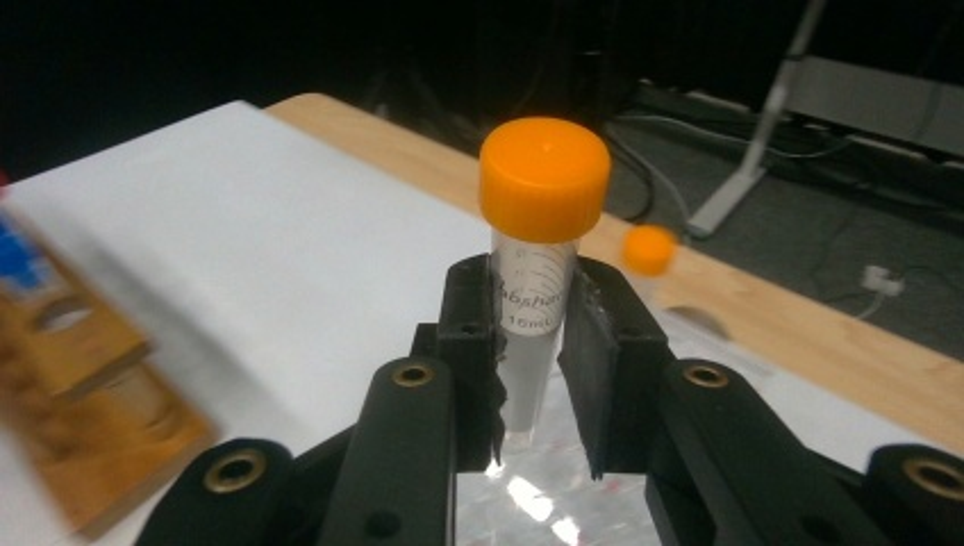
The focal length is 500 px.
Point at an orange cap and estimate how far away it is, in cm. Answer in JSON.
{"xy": [544, 158], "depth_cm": 6.3}
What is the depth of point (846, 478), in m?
0.063
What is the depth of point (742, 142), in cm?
174.5
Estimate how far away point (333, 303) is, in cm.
34.0
